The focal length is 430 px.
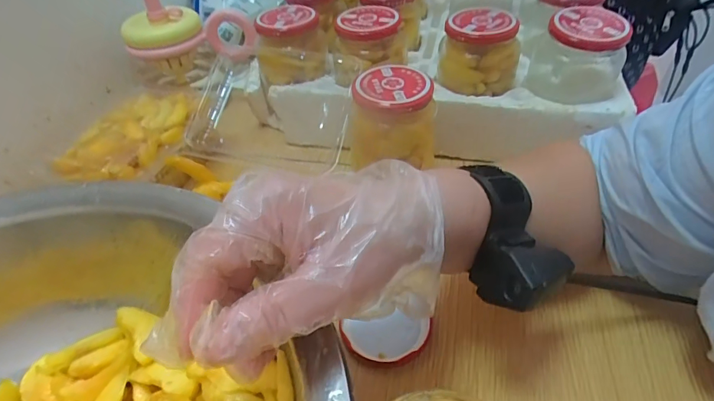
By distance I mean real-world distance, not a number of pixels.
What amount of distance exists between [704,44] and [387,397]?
1.001 m

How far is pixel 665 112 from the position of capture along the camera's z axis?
0.266m

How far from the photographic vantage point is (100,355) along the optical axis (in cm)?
30.6

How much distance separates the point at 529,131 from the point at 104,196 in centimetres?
38.6

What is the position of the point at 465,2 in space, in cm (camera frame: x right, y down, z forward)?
(15.9, -29.1, 62.9)

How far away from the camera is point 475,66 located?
1.402 feet

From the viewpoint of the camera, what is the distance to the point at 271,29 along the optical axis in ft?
1.518

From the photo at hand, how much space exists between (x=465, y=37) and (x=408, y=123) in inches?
4.65

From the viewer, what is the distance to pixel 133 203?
301 mm

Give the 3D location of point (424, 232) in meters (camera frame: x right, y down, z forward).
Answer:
(0.033, 0.016, 0.211)

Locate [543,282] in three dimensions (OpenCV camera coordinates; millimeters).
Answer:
(101, 44, 231)

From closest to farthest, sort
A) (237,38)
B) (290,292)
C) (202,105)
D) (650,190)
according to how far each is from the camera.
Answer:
(290,292), (650,190), (202,105), (237,38)

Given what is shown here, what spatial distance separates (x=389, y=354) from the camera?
1.062ft

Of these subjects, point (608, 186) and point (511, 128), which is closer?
point (608, 186)

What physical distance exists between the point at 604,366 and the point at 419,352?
13.5 centimetres

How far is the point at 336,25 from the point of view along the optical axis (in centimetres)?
45.0

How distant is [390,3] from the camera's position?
50.0 cm

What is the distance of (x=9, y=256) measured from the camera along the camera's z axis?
31.2 centimetres

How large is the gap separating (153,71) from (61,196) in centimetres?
30.8

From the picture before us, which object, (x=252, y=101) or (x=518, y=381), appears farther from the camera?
(x=252, y=101)

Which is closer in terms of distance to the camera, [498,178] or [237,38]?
[498,178]

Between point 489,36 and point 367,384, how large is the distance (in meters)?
0.327

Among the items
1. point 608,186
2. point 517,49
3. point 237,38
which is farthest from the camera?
point 237,38
